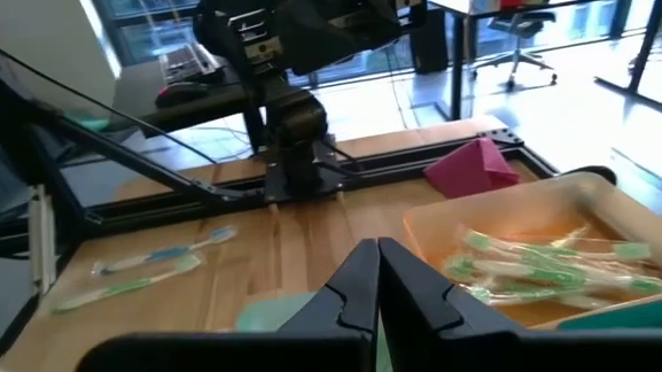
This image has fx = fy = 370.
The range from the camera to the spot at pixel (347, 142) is 73 centimeters.
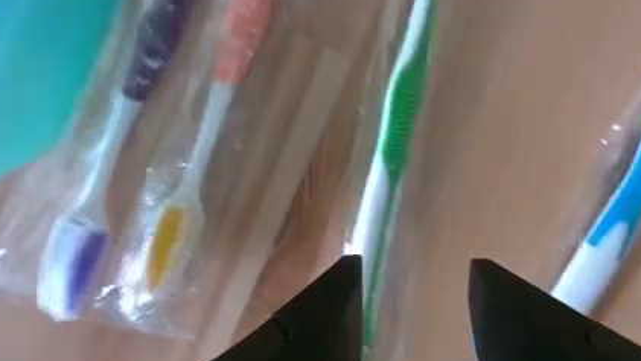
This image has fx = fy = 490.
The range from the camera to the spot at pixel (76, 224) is 15 centimeters.
